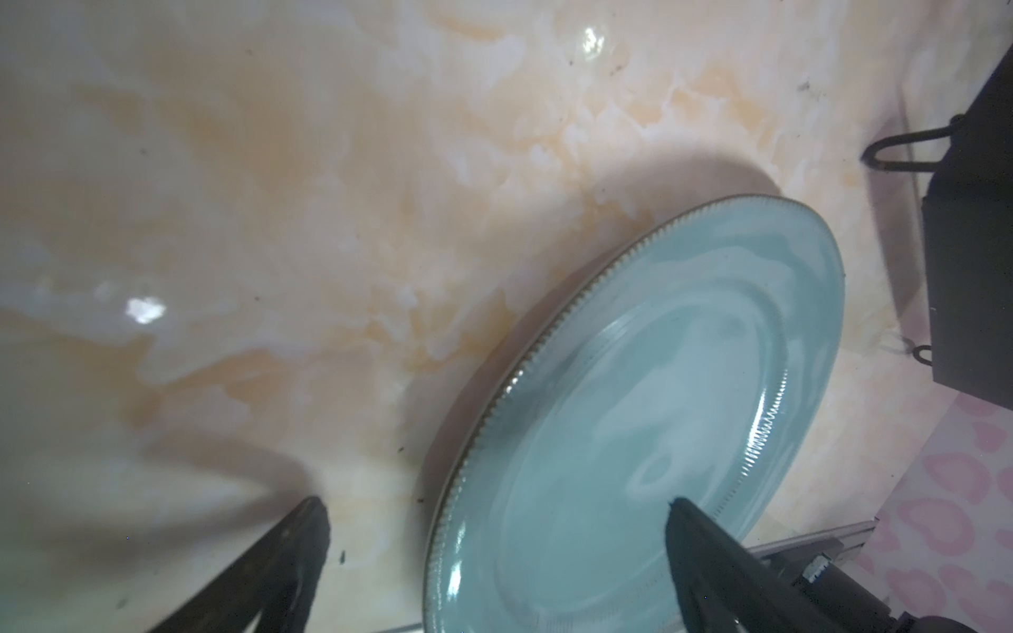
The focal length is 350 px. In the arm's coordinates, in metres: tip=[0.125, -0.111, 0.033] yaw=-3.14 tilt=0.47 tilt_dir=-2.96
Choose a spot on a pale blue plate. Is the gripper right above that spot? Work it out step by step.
Pale blue plate: pixel (659, 399)
Where the gripper would land: (473, 491)
Gap right in the picture ≈ 0.089 m
Gap up in the picture ≈ -0.003 m
Picture right, in the arm's axes = (cos(yaw), sin(yaw)) = (cos(-3.14), sin(-3.14)) = (-1.000, -0.002)
Picture up, in the arm's axes = (-sin(yaw), cos(yaw)) = (0.002, -1.000)
Move = gap right × picture right + gap up × picture up = 0.089 × (-1.000, -0.002) + (-0.003) × (0.002, -1.000) = (-0.089, 0.003) m
New position = tip + move = (0.125, -0.111) + (-0.089, 0.003) = (0.036, -0.108) m
Length of the move = √((-0.089)² + 0.003²) = 0.089 m
Lined up (within 0.02 m)? 0.089 ≥ 0.02, so no
